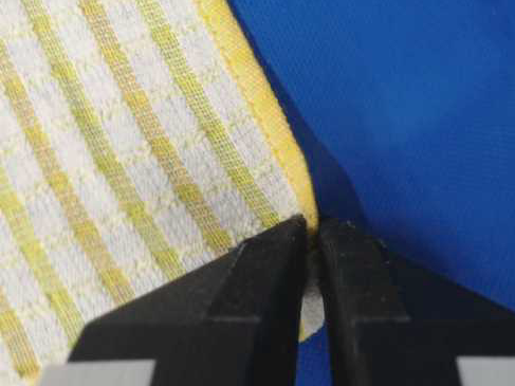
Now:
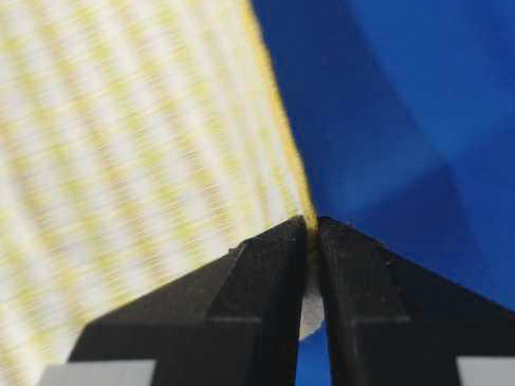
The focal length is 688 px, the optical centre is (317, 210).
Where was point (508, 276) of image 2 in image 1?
[484, 271]
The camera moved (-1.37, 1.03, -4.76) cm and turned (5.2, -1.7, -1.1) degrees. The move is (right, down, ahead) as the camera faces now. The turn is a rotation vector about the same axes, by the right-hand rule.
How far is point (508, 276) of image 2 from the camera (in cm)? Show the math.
Same point in image 1: (484, 271)
Lens distortion: small
Corrected for the turn = (484, 271) rotated by (-5.2, 1.7, 1.1) degrees = (506, 339)
Disparity in y = 339 - 276 = 63 px
Pixels from centre = 339 - 210 = 129 px
Depth = (focal length * move down - pixels from centre * move ahead) / disparity = (688 * 1.03 - 129 * (-4.76)) / 63 = (708.64 - (-614.04)) / 63 = 1322.68 / 63 = 21.0 cm
